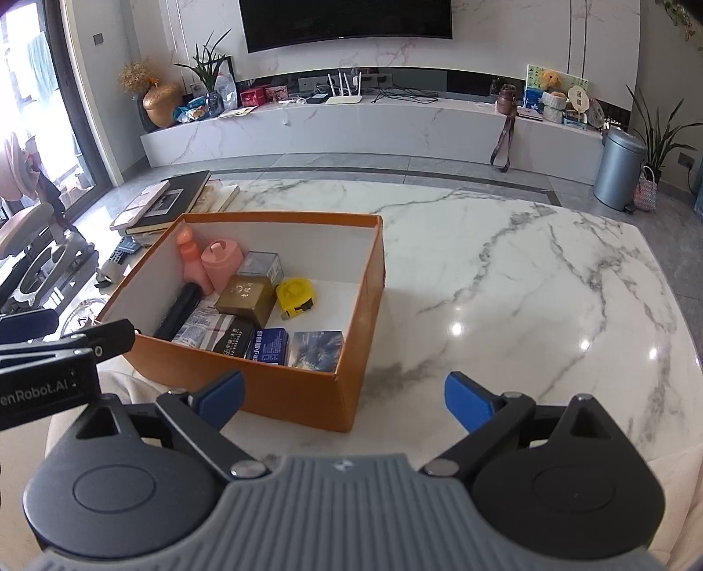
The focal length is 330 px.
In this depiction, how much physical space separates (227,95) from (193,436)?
234.4 cm

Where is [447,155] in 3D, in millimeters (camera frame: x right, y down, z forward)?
(544, -763, 1617)

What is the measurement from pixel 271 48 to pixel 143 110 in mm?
1129

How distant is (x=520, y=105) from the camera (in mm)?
1443

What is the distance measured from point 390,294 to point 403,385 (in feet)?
0.449

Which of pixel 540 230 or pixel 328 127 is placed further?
pixel 328 127

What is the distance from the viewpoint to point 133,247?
57.8cm

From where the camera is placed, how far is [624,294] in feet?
1.274

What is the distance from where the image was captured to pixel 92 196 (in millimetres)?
1955

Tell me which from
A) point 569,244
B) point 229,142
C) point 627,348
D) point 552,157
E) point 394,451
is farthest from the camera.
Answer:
point 229,142

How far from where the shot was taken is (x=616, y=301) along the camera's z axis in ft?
1.251

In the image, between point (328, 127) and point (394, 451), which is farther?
point (328, 127)

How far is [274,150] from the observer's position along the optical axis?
6.119 feet

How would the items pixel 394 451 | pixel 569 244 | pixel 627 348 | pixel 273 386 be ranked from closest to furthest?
1. pixel 273 386
2. pixel 394 451
3. pixel 627 348
4. pixel 569 244

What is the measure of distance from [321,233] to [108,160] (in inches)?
101.58

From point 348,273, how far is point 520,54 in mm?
1777

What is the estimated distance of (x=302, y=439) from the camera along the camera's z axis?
0.310 meters

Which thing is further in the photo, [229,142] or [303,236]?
[229,142]

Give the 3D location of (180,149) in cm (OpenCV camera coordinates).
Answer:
(-120.9, -106.4, 200.8)

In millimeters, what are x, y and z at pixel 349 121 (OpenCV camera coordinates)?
(18, -952, 1624)

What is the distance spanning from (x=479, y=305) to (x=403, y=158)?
147.8cm

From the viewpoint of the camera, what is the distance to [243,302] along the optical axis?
38.6 centimetres

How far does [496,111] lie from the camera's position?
4.613ft
